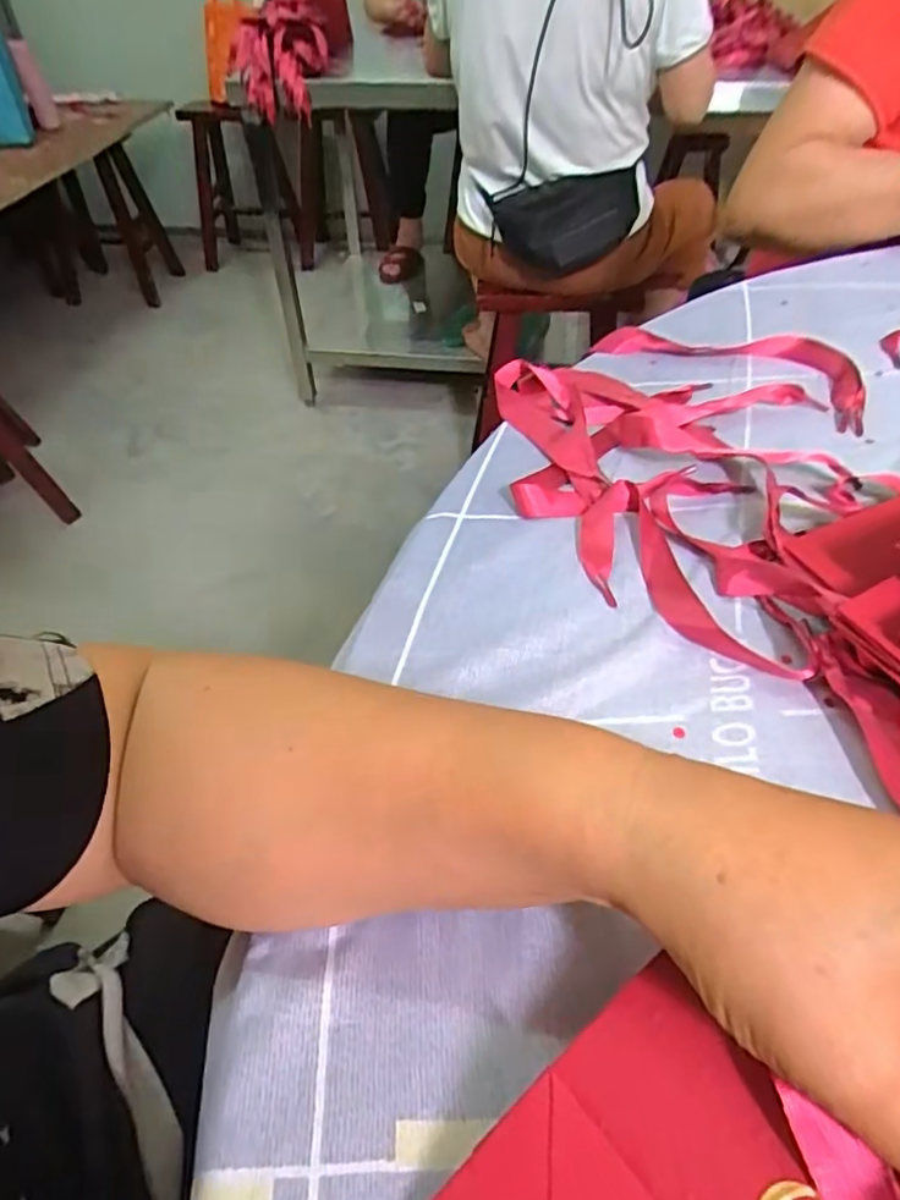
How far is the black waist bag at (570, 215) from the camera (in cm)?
124.5
